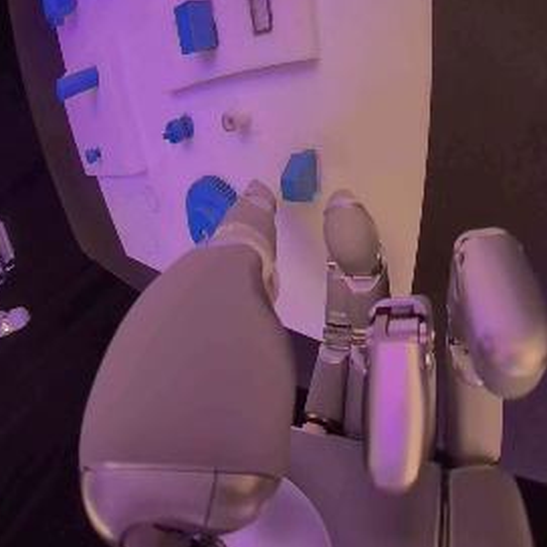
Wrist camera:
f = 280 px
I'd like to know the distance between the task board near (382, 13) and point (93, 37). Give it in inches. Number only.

9.9

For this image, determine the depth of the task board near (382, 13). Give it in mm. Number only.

92

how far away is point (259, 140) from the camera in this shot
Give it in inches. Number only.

6.4

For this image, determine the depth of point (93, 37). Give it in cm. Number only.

19.2

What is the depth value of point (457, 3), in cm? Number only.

7.4

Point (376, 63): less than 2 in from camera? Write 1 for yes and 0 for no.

0

